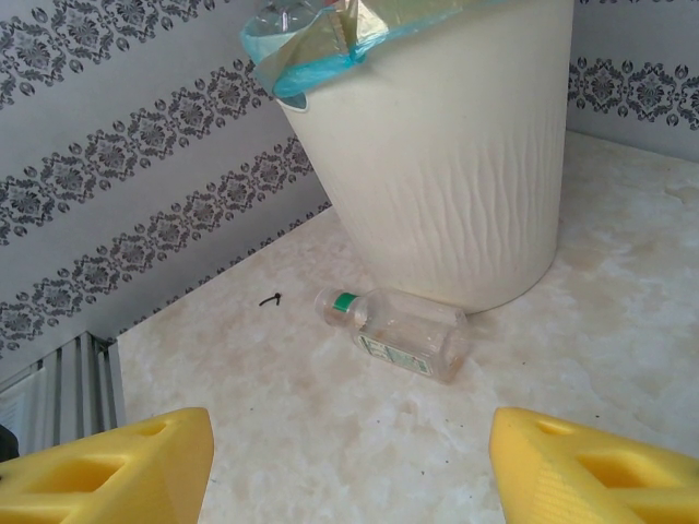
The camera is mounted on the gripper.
depth reading for the blue-green bag at pixel [317, 49]	0.26 m
extra depth of pixel [224, 180] over pixel [436, 433]	0.29 m
pixel [511, 226] depth	0.37 m
